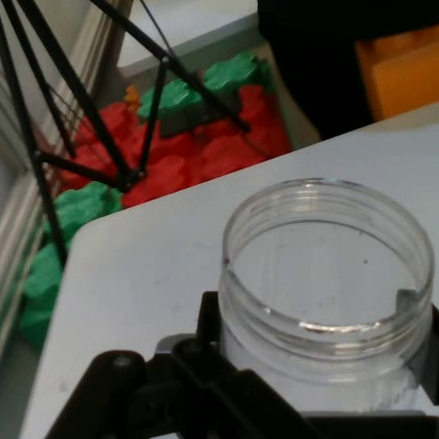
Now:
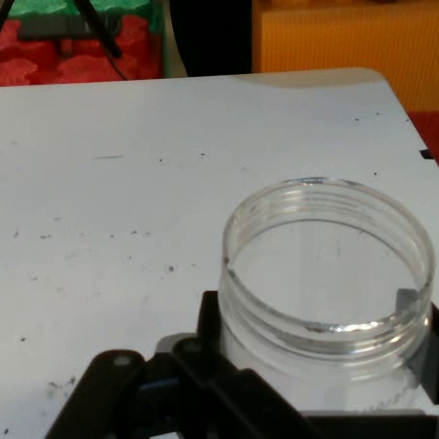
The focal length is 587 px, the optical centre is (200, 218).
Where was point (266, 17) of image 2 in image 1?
[376, 68]
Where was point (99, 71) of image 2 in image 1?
[237, 149]
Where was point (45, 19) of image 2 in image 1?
[176, 113]
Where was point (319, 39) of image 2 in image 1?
[430, 71]
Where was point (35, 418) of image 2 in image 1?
out of view
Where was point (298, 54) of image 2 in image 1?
[413, 90]
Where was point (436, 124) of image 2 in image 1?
out of view
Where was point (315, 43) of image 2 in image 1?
[427, 76]
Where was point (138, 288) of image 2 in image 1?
hidden
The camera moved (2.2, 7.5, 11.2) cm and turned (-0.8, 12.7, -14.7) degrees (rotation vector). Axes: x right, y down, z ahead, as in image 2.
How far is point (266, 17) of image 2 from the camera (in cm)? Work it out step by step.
Same point in image 1: (376, 68)
Lens distortion: small
With the camera's turn undone = (376, 68) rotated by (0.8, -12.7, 14.7) degrees = (274, 98)
Disparity in y = 98 - 17 = 81 px
Pixels from centre = 98 - 218 = -120 px
Depth = (focal length * move down - pixels from centre * move ahead) / disparity = (587 * 7.5 - (-120) * 11.2) / 81 = (4402.5 - (-1344)) / 81 = 5746.5 / 81 = 70.9 cm
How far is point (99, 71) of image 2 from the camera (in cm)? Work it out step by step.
Same point in image 1: (237, 149)
Lens distortion: small
With the camera's turn undone = (237, 149) rotated by (0.8, -12.7, 14.7) degrees = (125, 135)
Disparity in y = 135 - 71 = 64 px
Pixels from centre = 135 - 218 = -83 px
Depth = (focal length * move down - pixels from centre * move ahead) / disparity = (587 * 7.5 - (-83) * 11.2) / 64 = (4402.5 - (-929.6)) / 64 = 5332.1 / 64 = 83.3 cm
